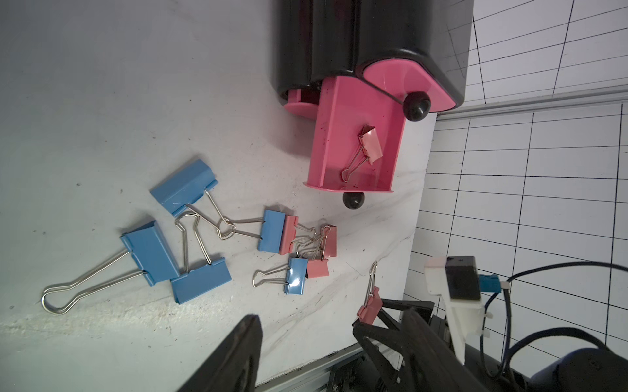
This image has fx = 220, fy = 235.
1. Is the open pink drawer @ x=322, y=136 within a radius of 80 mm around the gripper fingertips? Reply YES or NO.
NO.
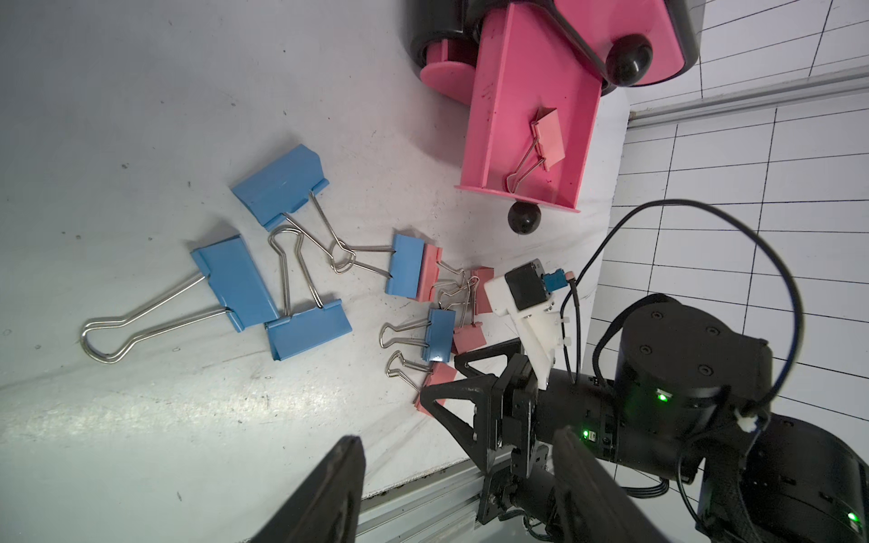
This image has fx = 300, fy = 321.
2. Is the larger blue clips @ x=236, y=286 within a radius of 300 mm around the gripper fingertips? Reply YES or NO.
YES.
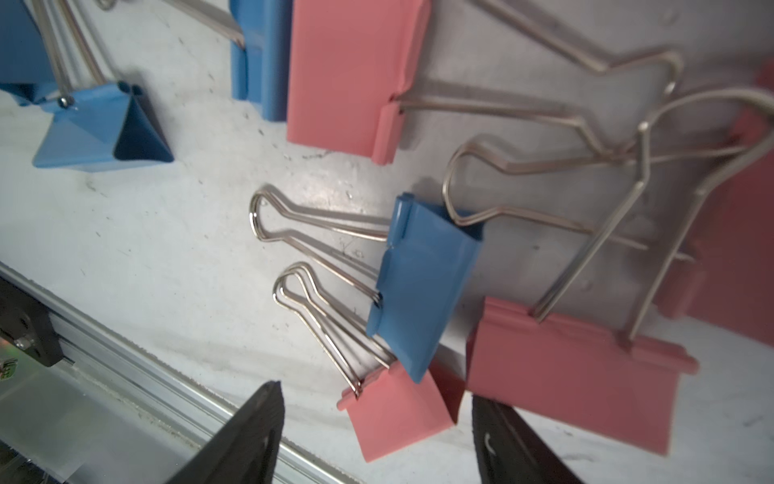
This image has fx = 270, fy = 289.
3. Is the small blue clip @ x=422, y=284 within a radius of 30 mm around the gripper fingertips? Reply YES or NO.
NO.
